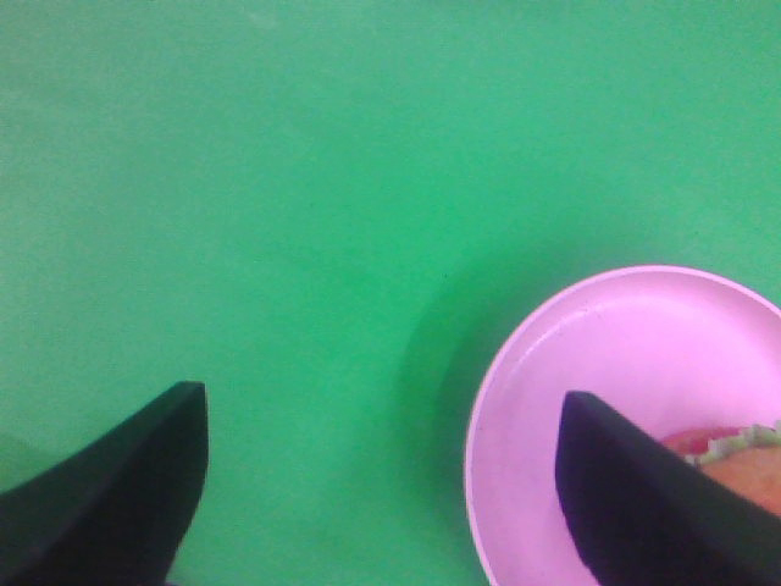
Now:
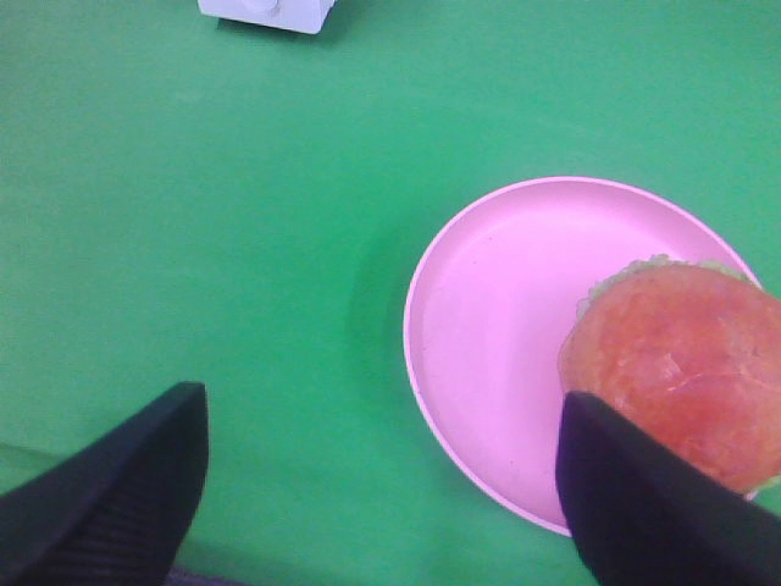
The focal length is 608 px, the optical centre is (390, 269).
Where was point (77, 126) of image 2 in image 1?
[118, 27]
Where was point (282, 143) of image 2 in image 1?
[367, 116]
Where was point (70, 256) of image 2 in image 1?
[91, 211]
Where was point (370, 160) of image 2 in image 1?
[466, 165]
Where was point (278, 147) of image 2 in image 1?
[362, 120]
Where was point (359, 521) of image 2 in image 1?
out of view
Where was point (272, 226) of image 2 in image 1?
[337, 227]
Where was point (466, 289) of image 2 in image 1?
[543, 366]
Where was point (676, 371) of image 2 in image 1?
out of view
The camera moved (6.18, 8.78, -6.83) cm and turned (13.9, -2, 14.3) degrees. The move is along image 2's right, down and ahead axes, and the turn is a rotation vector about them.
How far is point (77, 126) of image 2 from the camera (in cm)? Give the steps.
Same point in image 1: (118, 27)
Lens distortion: small
Without the rotation = (118, 27) rotated by (-13.9, 2, -14.3) degrees = (126, 252)
Disparity in y = 252 − 126 = 126 px
Pixels from centre = 252 − 269 = -17 px
Depth = (focal length × move down − pixels from centre × move ahead) ÷ disparity = (608 × 8.78 − (-17) × (-6.83)) ÷ 126 = (5338.24 − 116.11) ÷ 126 = 5222.13 ÷ 126 = 41.4 cm
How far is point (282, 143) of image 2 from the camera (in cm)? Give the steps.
Same point in image 1: (367, 116)
Lens distortion: small
Without the rotation = (367, 116) rotated by (-13.9, 2, -14.3) degrees = (371, 273)
Disparity in y = 273 − 143 = 130 px
Pixels from centre = 273 − 269 = 4 px
Depth = (focal length × move down − pixels from centre × move ahead) ÷ disparity = (608 × 8.78 − 4 × (-6.83)) ÷ 130 = (5338.24 − (-27.32)) ÷ 130 = 5365.56 ÷ 130 = 41.3 cm
